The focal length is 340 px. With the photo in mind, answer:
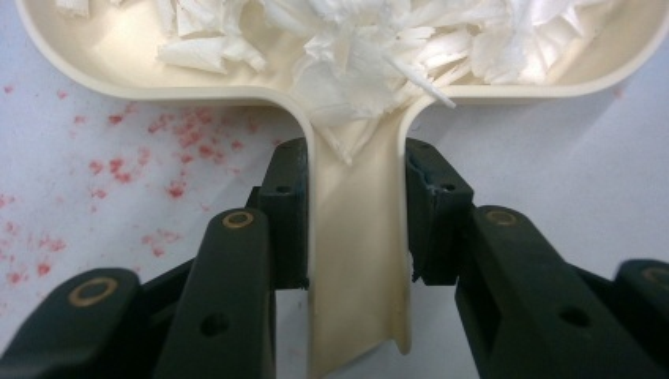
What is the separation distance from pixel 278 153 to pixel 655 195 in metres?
0.124

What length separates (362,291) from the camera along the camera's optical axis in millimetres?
92

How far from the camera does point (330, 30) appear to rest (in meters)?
0.089

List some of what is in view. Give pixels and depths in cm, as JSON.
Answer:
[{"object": "paper shreds", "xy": [371, 48], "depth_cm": 8.9}, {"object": "dustpan", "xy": [358, 261], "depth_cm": 9.2}]

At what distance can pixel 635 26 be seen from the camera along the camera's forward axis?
9.2 centimetres

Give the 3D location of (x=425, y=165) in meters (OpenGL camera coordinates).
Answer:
(0.022, 0.006, -0.080)

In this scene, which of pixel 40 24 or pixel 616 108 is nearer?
pixel 40 24

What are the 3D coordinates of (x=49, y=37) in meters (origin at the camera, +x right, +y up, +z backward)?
(-0.071, 0.038, -0.085)

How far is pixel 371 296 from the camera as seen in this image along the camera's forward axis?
0.092 meters

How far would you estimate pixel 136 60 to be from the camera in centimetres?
9.7

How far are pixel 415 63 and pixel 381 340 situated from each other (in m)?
0.075

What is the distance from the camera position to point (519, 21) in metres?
0.093

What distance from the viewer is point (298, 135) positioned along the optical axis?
10.9 centimetres

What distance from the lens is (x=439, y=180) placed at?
73 mm

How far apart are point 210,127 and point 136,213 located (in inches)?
1.49

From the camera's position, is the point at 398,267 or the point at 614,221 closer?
the point at 398,267

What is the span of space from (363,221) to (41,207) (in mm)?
106
